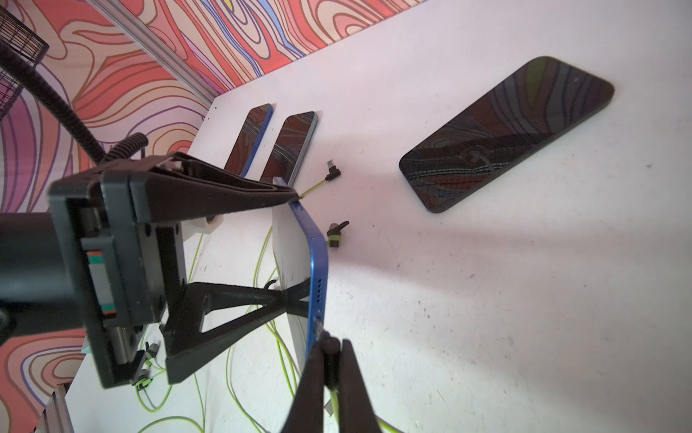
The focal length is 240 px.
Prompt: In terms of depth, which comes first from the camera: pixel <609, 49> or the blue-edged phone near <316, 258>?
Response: Going with the blue-edged phone near <316, 258>.

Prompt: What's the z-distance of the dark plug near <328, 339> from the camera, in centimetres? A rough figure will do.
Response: It's about 9 centimetres away.

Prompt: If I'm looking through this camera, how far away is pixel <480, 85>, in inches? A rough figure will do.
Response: It's roughly 10 inches from the lens.

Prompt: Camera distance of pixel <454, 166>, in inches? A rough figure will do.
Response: I'd say 9 inches.

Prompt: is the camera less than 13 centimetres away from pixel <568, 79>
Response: no

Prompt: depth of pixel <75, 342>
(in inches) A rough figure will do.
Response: About 20 inches.

